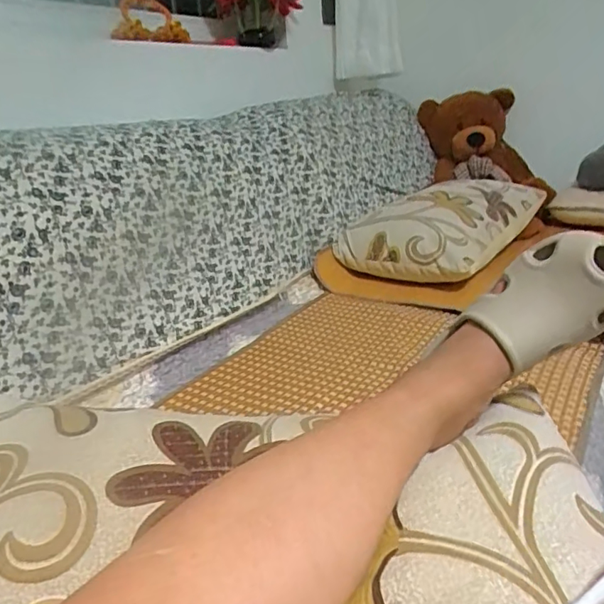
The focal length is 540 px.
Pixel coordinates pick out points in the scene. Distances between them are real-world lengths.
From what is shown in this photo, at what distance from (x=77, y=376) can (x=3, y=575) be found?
1.362 ft

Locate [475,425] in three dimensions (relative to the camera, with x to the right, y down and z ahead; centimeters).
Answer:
(17.9, 12.8, 55.3)

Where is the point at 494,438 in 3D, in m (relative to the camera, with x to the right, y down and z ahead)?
(0.187, 0.132, 0.518)

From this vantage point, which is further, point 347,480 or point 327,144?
point 327,144

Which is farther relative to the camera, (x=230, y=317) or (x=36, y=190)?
(x=230, y=317)

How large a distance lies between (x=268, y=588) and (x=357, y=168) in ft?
4.13

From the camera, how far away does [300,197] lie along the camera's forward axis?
4.193 feet

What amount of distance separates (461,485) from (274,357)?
535 millimetres

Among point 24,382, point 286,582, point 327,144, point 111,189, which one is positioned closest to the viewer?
point 286,582

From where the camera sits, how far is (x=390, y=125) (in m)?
1.77

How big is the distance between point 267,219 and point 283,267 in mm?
112

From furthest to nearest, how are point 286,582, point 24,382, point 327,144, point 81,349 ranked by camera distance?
point 327,144
point 81,349
point 24,382
point 286,582

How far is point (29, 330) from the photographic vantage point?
2.462 ft

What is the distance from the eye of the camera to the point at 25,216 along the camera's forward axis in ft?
2.52

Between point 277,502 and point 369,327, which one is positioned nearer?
point 277,502

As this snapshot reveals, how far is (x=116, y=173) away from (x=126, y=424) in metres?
0.54

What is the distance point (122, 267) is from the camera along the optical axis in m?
0.88

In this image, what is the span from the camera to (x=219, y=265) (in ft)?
3.45

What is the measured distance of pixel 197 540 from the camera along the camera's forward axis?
37.6cm

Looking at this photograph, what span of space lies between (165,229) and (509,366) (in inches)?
25.56

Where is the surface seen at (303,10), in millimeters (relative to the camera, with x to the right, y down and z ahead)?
(3, -937, 1720)

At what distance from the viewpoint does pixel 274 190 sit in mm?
1210

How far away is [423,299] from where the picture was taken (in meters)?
1.18
